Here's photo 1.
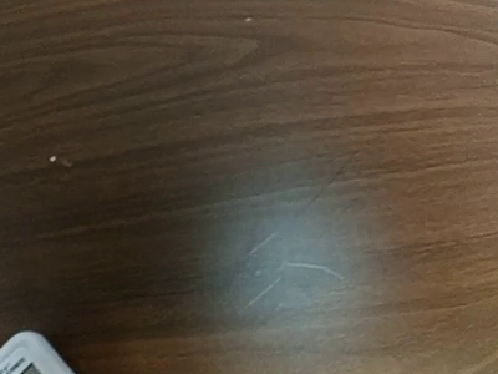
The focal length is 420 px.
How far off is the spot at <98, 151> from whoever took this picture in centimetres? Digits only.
21.6
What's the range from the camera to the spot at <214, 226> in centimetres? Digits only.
21.1
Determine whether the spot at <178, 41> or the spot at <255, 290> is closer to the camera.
spot at <255, 290>
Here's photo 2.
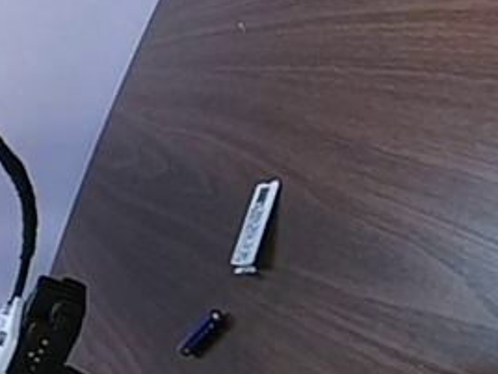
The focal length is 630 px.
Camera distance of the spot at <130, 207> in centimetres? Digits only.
59.3
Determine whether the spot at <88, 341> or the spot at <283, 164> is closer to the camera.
spot at <283, 164>
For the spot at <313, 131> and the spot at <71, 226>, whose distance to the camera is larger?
spot at <71, 226>
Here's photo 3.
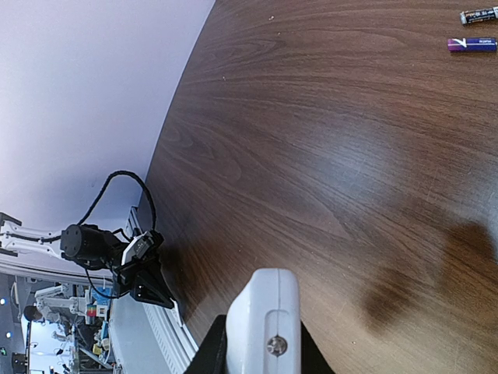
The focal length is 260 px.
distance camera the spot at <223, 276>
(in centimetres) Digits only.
33.8
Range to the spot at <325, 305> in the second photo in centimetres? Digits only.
31.9
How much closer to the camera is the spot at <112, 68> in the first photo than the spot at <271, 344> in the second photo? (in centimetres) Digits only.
11.5
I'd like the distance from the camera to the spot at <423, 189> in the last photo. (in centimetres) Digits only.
16.9
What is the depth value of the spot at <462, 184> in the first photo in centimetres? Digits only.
23.6
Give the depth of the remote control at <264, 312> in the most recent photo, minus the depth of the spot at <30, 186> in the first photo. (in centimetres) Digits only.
-13.5
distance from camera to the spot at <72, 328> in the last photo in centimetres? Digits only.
254.5
